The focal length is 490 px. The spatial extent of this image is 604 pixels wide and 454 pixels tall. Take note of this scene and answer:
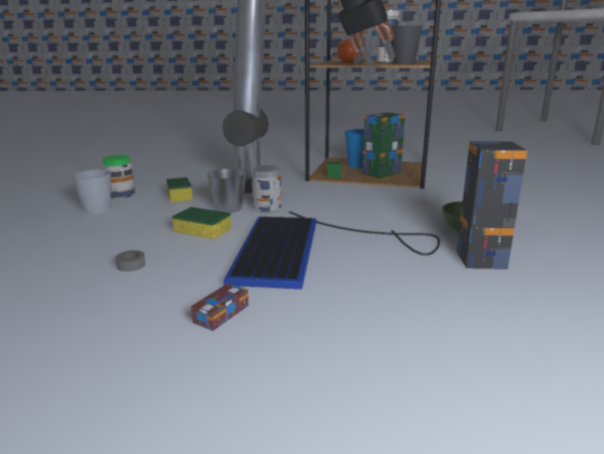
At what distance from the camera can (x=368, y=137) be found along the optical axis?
1.370 metres

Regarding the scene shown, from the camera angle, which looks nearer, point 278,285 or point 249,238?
point 278,285

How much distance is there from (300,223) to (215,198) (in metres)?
0.231

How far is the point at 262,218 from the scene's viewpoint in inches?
41.27

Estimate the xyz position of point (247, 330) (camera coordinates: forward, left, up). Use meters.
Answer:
(0.676, 0.077, -0.144)

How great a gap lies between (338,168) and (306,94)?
223mm

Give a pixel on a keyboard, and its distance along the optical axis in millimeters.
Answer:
[273,253], 875 millimeters

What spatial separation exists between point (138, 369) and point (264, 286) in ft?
0.826

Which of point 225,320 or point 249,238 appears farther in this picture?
point 249,238

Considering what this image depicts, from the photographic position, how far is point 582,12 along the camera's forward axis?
5.648ft

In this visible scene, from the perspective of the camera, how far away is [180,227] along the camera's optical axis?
3.302 ft

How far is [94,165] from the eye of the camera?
5.143 ft

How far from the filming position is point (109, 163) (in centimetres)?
119.7

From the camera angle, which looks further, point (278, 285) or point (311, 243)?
point (311, 243)

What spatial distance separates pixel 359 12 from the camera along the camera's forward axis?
1.034 m

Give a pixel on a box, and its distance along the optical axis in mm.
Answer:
(383, 144), 1347 mm

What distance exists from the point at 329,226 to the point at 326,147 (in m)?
0.622

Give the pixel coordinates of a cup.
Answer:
(406,43)

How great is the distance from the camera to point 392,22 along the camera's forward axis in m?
1.262

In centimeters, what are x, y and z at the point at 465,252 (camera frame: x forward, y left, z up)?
(86.0, -28.6, -4.5)
